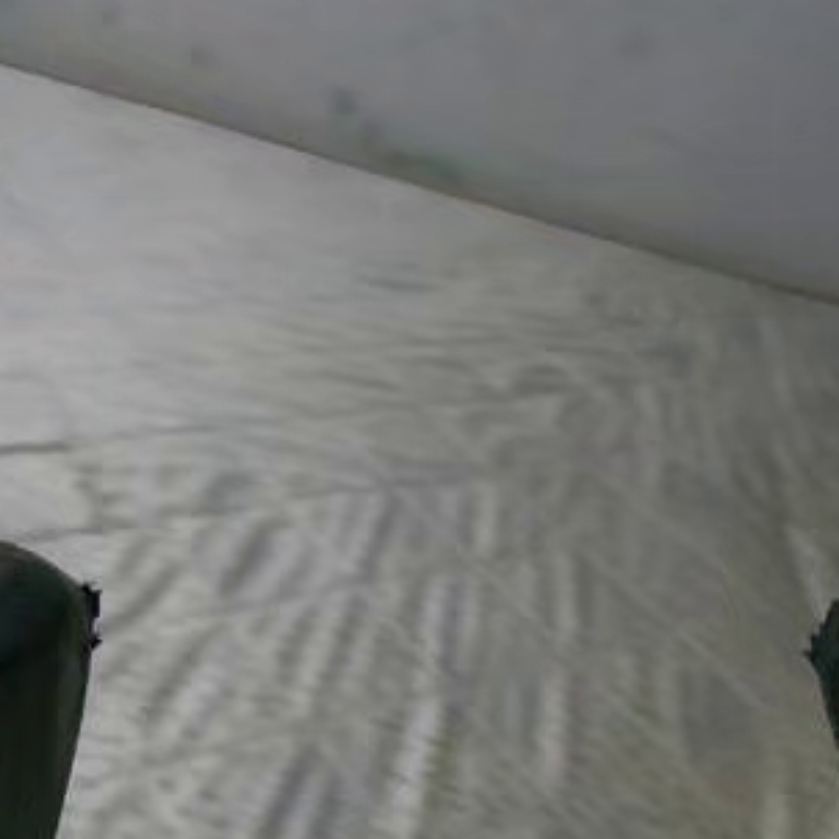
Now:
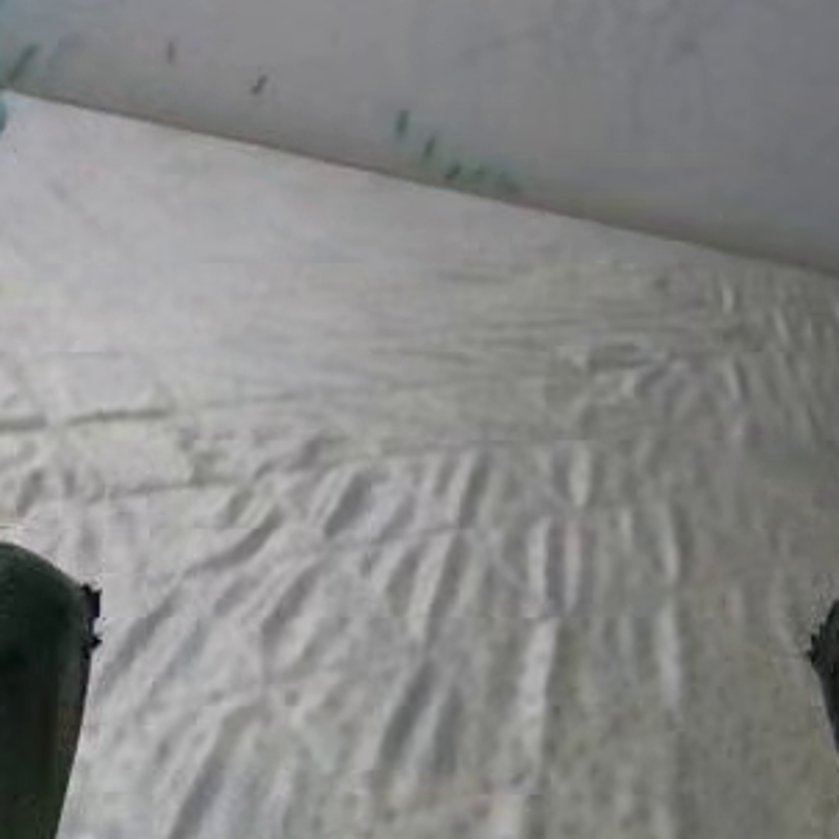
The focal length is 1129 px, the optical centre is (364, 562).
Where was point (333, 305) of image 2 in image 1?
[255, 317]
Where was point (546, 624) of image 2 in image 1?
[434, 696]
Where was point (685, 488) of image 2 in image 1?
[591, 537]
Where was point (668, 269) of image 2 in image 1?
[602, 278]
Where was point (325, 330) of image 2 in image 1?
[243, 347]
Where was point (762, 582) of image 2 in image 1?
[656, 647]
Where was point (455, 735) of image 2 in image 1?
[328, 827]
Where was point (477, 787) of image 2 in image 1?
out of view
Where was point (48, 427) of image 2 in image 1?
out of view
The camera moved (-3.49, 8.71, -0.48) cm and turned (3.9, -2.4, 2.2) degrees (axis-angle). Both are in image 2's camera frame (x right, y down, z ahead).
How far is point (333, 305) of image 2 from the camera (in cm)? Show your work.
In image 1: (255, 317)
Lens distortion: small
With the camera's turn undone = (255, 317) rotated by (-3.9, 2.4, -2.2) degrees = (296, 400)
Parallax in y = 400 - 305 = 95 px
Pixels from centre = 400 - 562 = -162 px
Depth = (focal length · move down - pixels from centre · move ahead) / parallax = (1129 · 8.71 - (-162) · (-0.48)) / 95 = (9833.59 - 77.76) / 95 = 9755.83 / 95 = 102.7 cm
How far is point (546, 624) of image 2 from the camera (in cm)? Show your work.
In image 1: (434, 696)
Lens distortion: small
With the camera's turn undone = (434, 696) rotated by (-3.9, 2.4, -2.2) degrees = (489, 772)
Parallax in y = 772 - 624 = 148 px
Pixels from centre = 772 - 562 = 210 px
Depth = (focal length · move down - pixels from centre · move ahead) / parallax = (1129 · 8.71 - 210 · (-0.48)) / 148 = (9833.59 - (-100.8)) / 148 = 9934.39 / 148 = 67.1 cm
